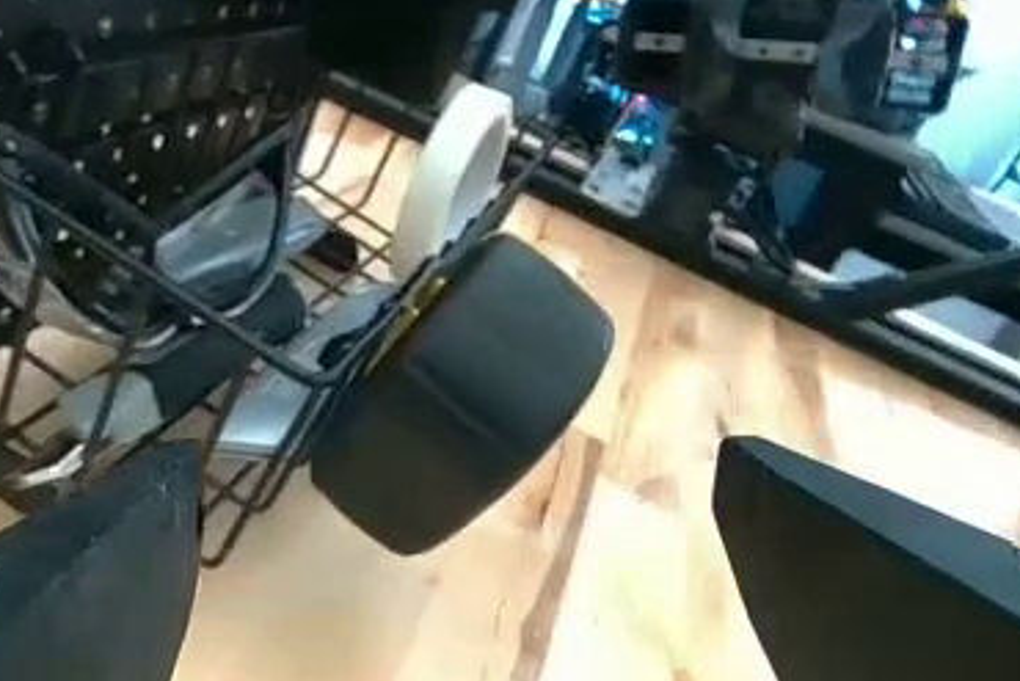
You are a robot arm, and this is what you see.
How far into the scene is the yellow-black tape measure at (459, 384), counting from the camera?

23 cm

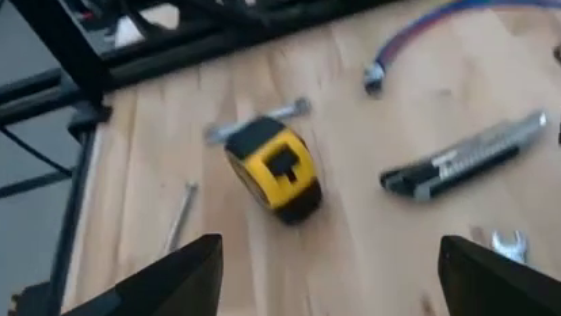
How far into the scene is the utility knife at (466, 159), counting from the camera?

36 cm

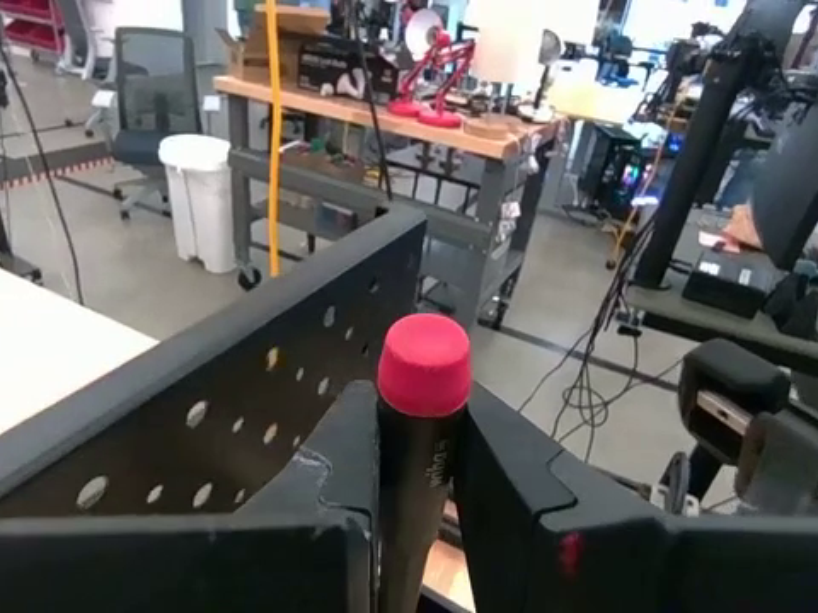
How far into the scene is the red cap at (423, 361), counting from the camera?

9 cm

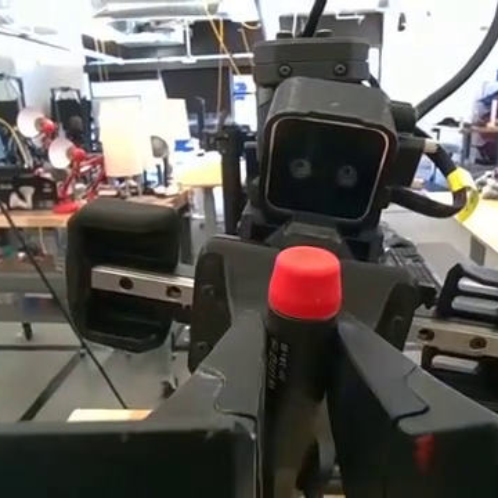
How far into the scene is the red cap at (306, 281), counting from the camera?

8 cm

